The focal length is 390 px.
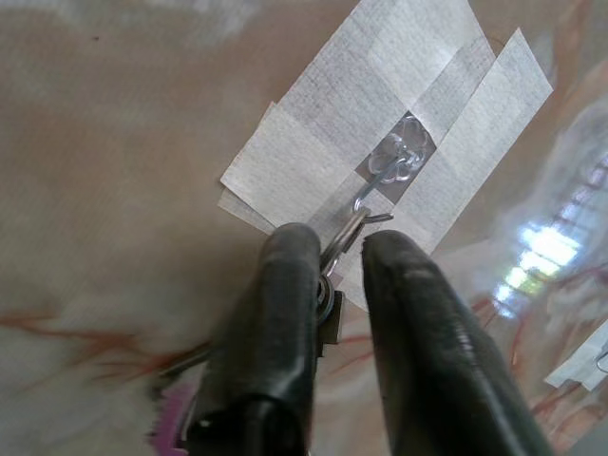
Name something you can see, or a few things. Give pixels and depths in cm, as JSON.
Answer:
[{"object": "keys", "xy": [328, 302], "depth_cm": 13.4}, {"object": "taped hook", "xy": [371, 184], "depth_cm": 12.5}]

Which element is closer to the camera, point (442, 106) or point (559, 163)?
point (442, 106)

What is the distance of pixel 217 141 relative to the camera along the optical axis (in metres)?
0.096

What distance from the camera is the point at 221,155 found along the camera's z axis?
98mm

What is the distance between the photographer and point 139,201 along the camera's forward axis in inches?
3.71

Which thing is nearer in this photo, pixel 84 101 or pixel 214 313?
pixel 84 101

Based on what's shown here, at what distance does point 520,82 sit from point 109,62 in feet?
0.432

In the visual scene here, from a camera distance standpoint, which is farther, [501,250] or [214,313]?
[501,250]

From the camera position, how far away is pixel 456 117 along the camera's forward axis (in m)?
0.129

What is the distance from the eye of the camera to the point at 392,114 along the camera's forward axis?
0.117m

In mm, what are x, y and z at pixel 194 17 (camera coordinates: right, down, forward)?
(-23, -45, 82)

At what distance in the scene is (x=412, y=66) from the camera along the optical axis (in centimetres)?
11.4

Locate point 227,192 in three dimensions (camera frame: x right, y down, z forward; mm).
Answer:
(-20, -8, 104)

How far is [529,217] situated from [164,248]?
0.154 meters

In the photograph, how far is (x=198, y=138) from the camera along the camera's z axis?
9.4 cm

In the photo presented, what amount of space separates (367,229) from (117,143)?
0.081 metres

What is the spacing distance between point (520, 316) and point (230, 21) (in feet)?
0.688

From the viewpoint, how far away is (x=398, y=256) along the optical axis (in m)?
0.086
